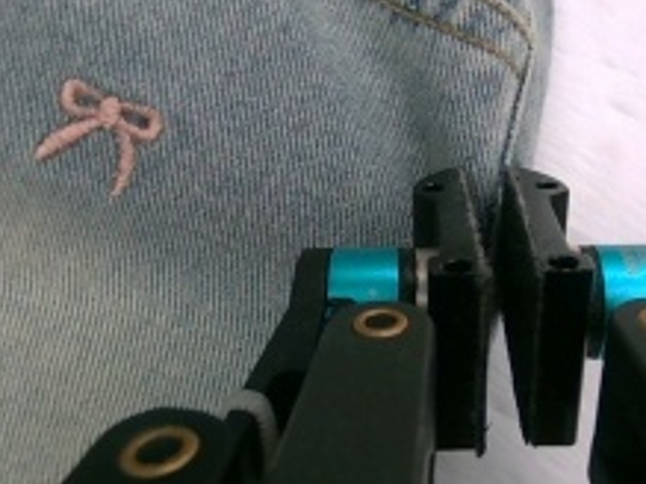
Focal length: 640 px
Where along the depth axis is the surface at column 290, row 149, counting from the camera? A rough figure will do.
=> Approximately 12 centimeters.
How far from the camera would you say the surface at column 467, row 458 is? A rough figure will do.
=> I'd say 11 centimeters.
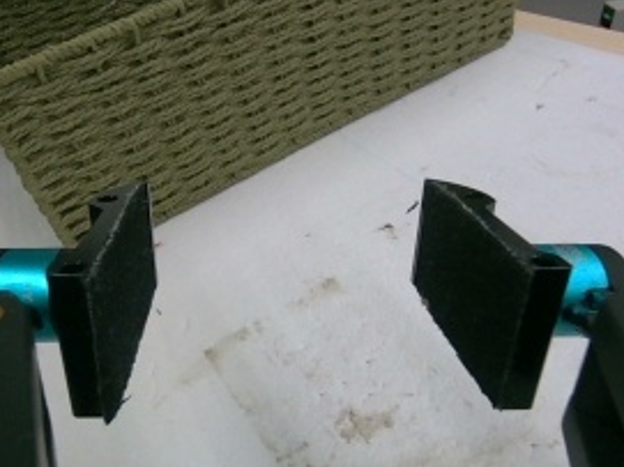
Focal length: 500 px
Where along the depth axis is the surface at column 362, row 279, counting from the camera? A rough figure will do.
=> Approximately 26 centimeters.
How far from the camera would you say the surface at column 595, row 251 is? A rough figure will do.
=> I'd say 9 centimeters.
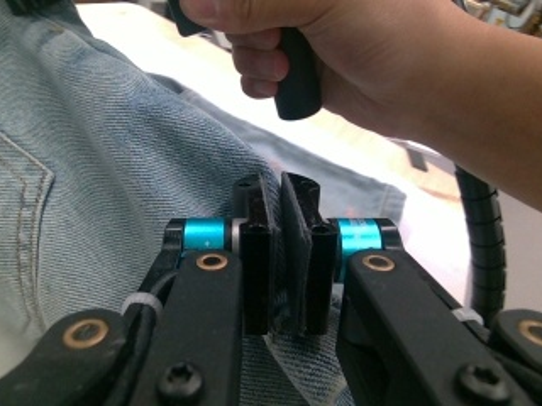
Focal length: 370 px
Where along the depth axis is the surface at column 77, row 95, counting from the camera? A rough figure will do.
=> Approximately 14 centimeters.
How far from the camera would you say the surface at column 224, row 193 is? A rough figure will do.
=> I'd say 12 centimeters.
